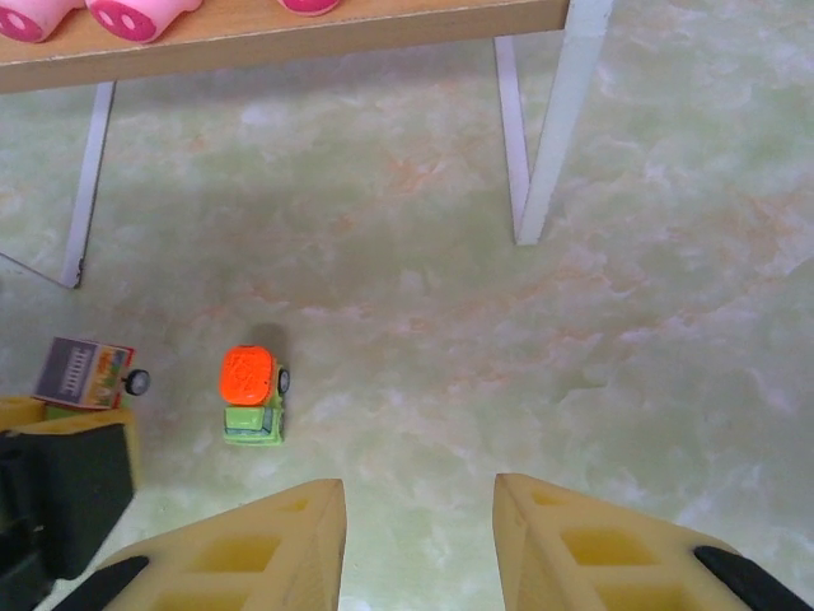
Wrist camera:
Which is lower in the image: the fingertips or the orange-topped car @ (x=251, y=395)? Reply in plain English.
In the image, the fingertips appear lower than the orange-topped car @ (x=251, y=395).
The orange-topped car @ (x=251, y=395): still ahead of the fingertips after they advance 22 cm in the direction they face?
no
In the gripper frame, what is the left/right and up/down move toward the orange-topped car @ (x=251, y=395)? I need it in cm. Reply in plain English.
Go 8.0 cm to the left and 6.9 cm down.
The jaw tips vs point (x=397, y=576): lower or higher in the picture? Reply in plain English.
The jaw tips are higher in the picture.
